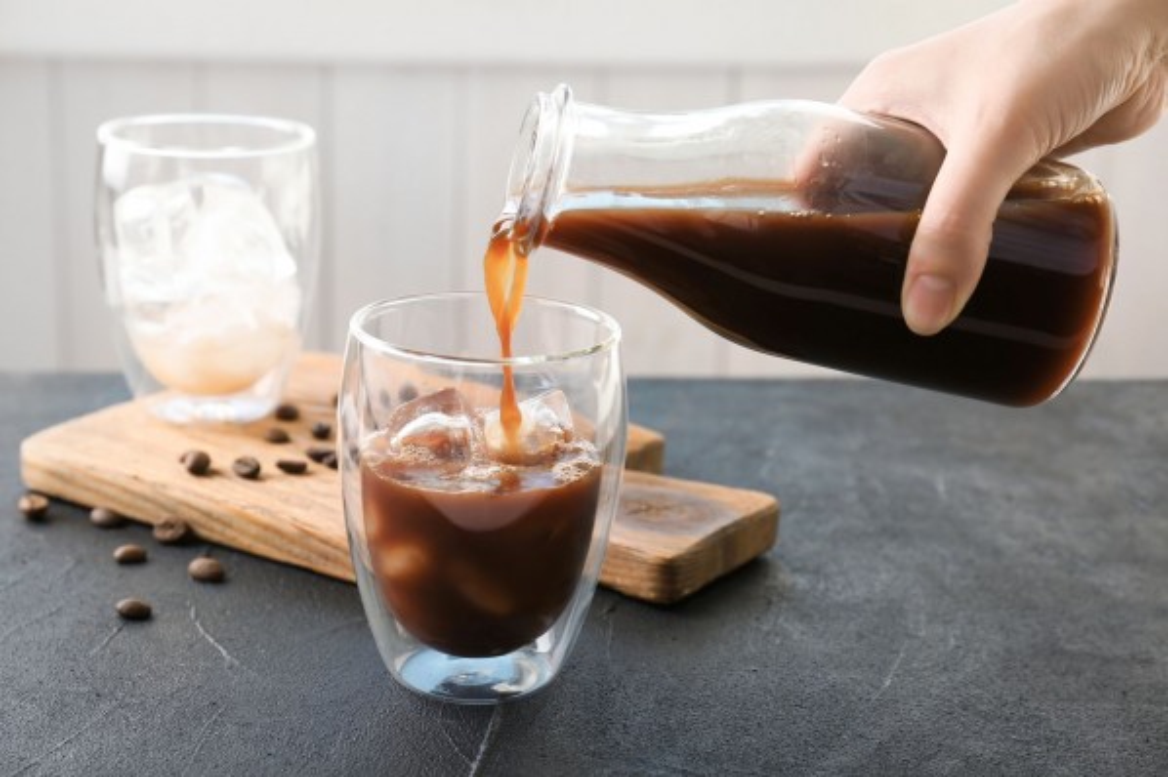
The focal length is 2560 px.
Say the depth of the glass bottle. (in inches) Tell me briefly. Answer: Its depth is about 30.6 inches.
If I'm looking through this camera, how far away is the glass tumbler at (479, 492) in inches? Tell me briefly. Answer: Depth: 30.1 inches.
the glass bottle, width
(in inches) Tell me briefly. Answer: That'd be about 3.1 inches.
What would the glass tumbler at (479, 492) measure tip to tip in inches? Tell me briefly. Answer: 4.9 inches or so.
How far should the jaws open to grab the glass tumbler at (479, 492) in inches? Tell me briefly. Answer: 3.3 inches wide.
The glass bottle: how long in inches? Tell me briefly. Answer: About 7.4 inches, I think.
